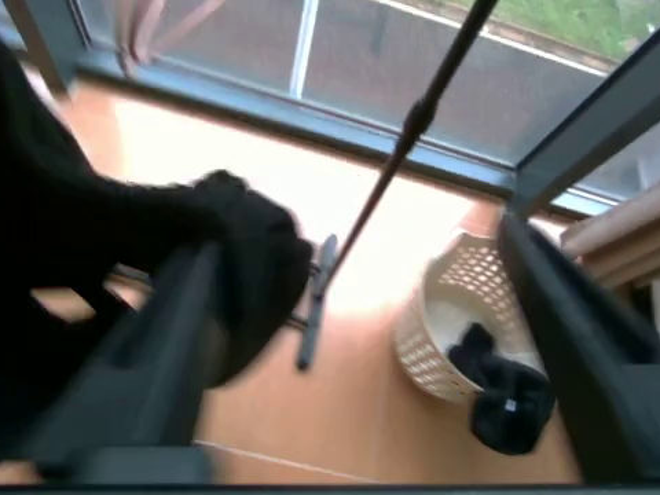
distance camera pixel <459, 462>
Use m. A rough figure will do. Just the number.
1.2

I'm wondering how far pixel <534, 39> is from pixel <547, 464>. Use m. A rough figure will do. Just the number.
1.1

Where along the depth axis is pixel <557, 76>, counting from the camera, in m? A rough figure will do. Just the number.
1.1

